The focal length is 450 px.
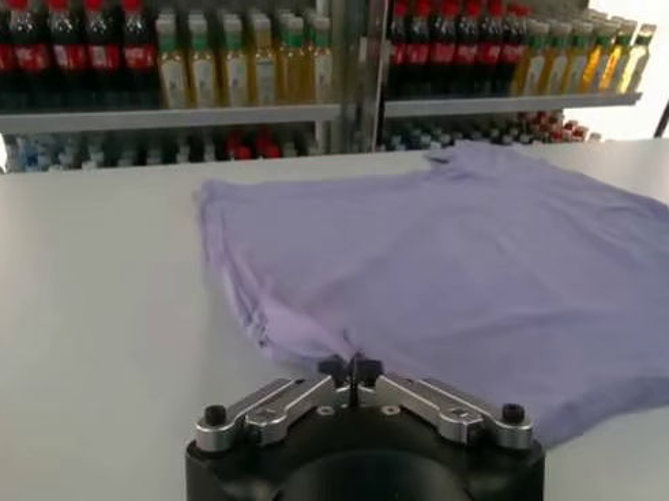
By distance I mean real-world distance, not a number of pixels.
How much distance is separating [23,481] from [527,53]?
55.82 inches

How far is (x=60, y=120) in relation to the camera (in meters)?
0.997

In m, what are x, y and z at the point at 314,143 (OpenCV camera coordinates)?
(-0.061, -0.314, 1.329)

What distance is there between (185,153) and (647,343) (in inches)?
44.40

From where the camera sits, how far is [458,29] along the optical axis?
118.8 centimetres

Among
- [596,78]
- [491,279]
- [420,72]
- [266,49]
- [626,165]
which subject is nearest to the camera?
[491,279]

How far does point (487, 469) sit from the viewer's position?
0.151m

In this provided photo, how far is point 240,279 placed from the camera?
416mm

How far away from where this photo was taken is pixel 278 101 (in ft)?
3.731

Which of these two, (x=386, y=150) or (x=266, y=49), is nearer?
(x=266, y=49)

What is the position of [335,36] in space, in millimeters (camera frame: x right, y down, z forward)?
(3, -521, 1099)

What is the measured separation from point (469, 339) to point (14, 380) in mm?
338

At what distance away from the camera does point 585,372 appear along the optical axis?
0.343m

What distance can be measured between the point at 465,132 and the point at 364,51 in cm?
57.6

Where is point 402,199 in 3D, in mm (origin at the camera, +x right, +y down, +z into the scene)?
(85, -64, 571)

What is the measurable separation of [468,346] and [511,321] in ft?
0.181

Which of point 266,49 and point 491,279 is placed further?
point 266,49

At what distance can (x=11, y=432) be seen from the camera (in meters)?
0.270

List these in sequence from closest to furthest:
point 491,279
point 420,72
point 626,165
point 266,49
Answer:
point 491,279 < point 626,165 < point 266,49 < point 420,72

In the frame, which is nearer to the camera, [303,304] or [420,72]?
[303,304]

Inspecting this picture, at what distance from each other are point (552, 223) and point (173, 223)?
0.437 m

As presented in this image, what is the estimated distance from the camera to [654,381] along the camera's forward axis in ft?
1.105

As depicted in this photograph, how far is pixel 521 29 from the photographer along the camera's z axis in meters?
1.215
